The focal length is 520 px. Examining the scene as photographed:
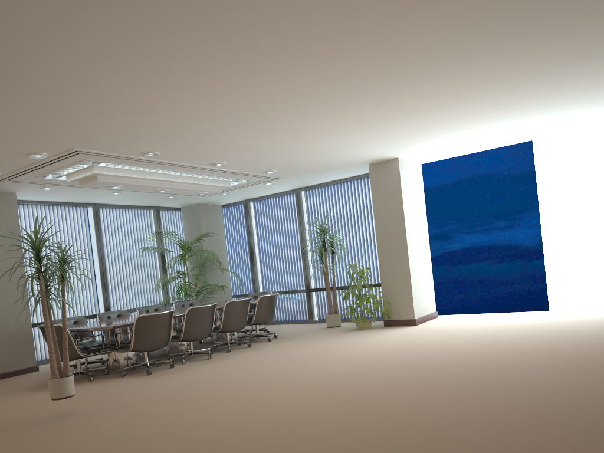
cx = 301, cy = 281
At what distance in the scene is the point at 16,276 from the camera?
8661 millimetres

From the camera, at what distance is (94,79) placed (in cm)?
446

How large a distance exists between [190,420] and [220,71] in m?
3.10

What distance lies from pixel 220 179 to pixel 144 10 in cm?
619

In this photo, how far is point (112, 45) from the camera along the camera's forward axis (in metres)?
3.88

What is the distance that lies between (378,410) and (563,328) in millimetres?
4331

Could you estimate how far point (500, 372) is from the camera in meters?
5.18

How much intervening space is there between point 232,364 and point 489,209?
30.2 metres

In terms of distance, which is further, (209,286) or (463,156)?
(463,156)

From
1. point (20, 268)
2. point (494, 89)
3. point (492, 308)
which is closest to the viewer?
point (494, 89)

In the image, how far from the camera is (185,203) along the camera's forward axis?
12077 mm

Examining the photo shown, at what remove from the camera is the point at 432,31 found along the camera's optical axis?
4.23 meters

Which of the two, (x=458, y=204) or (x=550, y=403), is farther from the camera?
(x=458, y=204)

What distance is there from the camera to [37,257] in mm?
5141

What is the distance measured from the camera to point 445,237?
34565mm

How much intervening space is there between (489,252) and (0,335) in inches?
1216

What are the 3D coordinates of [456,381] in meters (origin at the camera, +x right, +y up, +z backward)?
(1.49, -0.96, -4.99)

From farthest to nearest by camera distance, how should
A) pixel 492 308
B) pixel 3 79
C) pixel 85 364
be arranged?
pixel 492 308, pixel 85 364, pixel 3 79

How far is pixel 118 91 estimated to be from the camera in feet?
15.7

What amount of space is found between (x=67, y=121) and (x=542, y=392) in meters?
5.29

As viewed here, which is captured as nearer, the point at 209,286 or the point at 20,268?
the point at 20,268

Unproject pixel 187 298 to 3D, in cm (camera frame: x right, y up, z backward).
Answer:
(-282, -40, -1280)

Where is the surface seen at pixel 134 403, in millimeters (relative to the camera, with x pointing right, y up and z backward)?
(-1794, -1302, -5580)
